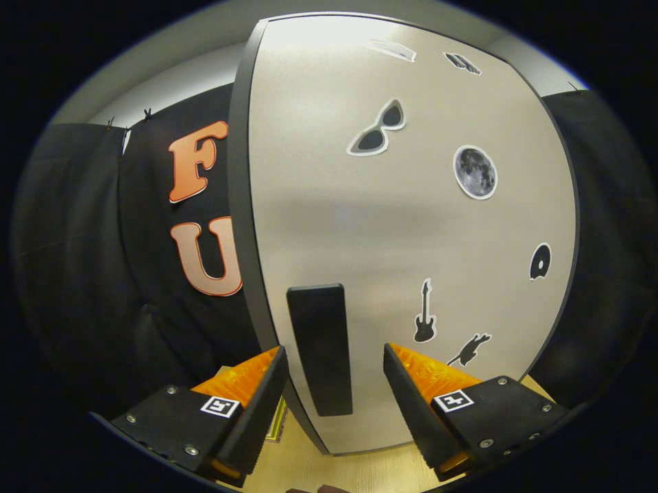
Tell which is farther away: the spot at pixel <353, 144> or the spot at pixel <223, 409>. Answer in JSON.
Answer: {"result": "spot at pixel <353, 144>"}
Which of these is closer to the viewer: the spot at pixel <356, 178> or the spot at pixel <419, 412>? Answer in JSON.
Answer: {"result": "spot at pixel <419, 412>"}
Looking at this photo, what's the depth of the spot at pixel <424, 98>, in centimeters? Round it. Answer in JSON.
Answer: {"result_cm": 13}
